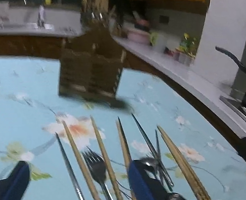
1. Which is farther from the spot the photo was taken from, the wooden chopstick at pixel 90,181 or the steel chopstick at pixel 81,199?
The wooden chopstick is the farther one.
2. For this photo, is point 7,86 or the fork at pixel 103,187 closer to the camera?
It looks like the fork at pixel 103,187 is nearer.
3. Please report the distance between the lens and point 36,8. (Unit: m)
Around 1.495 m.
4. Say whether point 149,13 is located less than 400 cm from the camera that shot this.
yep
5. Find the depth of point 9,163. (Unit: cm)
That's 19.3 cm.
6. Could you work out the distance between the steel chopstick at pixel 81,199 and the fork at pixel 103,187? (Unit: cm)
About 3.7 cm, straight-line.
